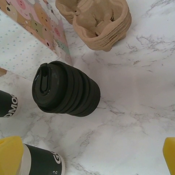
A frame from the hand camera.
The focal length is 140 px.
How far left/right must the TCP travel to sit in line with the small cream-white paper cup @ column 41, row 161 in inches? Reply in plain English. Answer: Lining my fingers up with the small cream-white paper cup @ column 41, row 161 takes a sideways move of 3 inches left.
After a 2 inches push forward along its pointing axis, is the end effector still shy of the small cream-white paper cup @ column 41, row 161? Answer: Yes.
